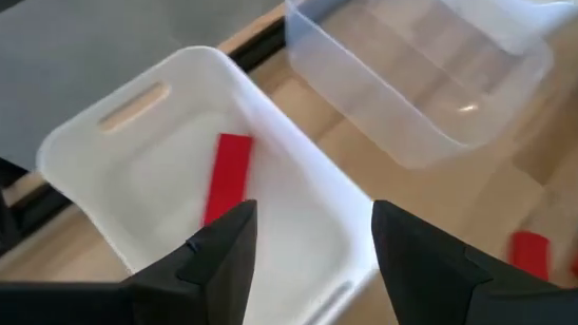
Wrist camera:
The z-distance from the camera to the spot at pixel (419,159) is 29 cm.
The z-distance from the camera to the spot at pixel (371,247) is 23 cm.
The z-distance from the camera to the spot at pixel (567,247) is 30 cm.
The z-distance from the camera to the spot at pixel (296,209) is 29 cm.
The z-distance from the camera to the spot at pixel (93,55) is 132 cm.
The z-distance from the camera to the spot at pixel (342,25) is 37 cm.
